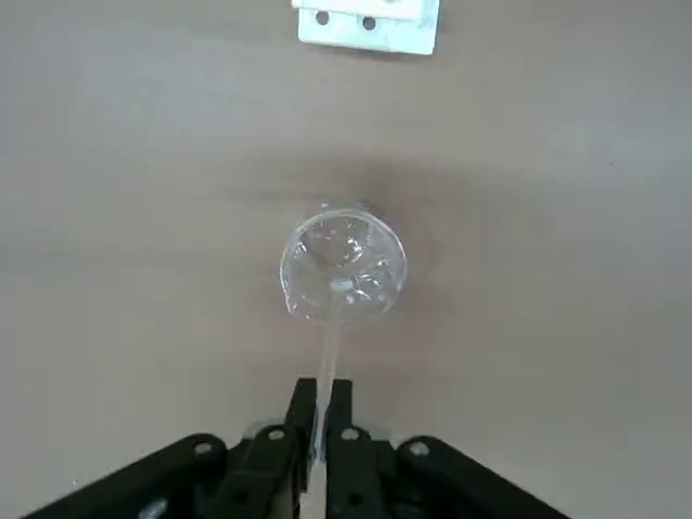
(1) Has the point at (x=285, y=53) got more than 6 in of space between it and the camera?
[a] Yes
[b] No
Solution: a
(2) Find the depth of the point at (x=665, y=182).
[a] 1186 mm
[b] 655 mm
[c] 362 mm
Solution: c
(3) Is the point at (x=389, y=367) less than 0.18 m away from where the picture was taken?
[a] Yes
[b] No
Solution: b
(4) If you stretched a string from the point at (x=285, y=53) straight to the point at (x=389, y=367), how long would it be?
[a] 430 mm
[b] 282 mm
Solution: b
